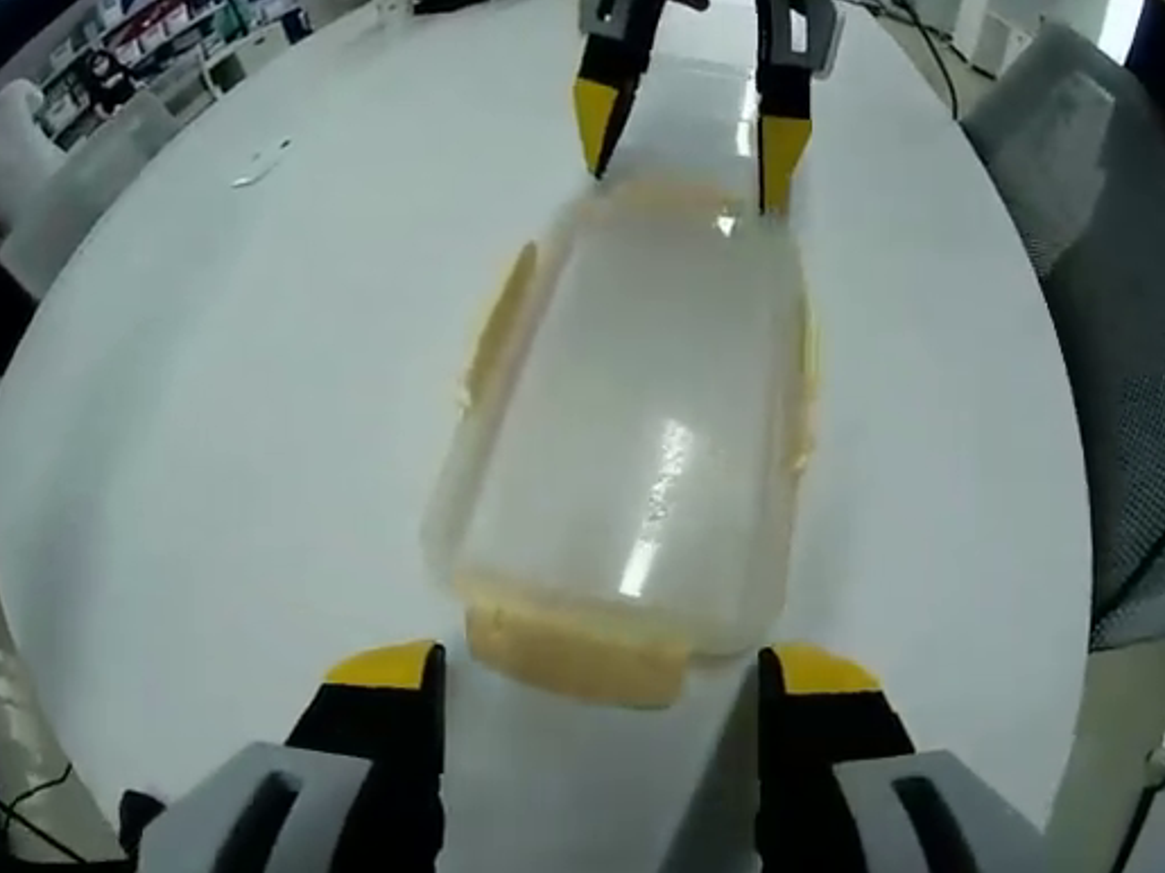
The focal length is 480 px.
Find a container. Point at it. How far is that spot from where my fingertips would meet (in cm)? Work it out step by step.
Where the fingertips would meet: at (596, 613), depth ≈ 12.4 cm
Container: at (609, 525), depth ≈ 14.6 cm
Ahead = object depth − fingertip depth = 14.6 − 12.4 = 2.2 cm
Right of the fingertips ≈ 0.4 cm
Down from the fingertips ≈ -2.0 cm
Straight-line distance = √(ahead² + right² + down²) = √(2.2² + 0.4² + (-2.0)²) = 3.0 cm
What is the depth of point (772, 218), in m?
0.207
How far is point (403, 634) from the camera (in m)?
0.133
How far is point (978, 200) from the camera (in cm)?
22.3
